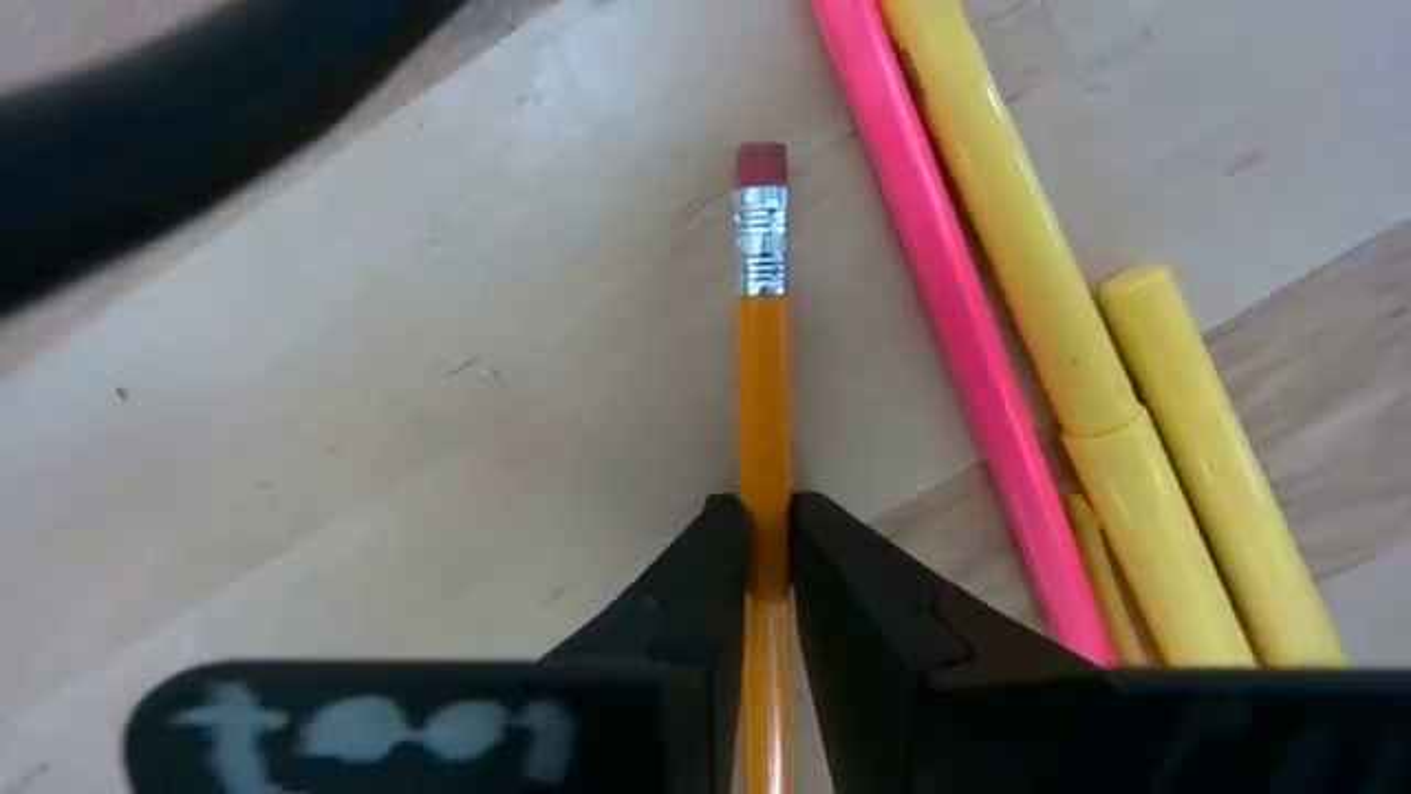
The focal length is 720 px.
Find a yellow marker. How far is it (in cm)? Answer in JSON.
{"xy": [1143, 307], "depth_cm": 9.9}
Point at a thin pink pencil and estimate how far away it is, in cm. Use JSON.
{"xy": [1041, 521], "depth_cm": 10.3}
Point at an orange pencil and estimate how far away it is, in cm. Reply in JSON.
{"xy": [761, 164], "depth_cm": 9.4}
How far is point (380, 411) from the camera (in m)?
0.107
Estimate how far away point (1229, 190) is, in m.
0.099
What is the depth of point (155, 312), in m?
0.105
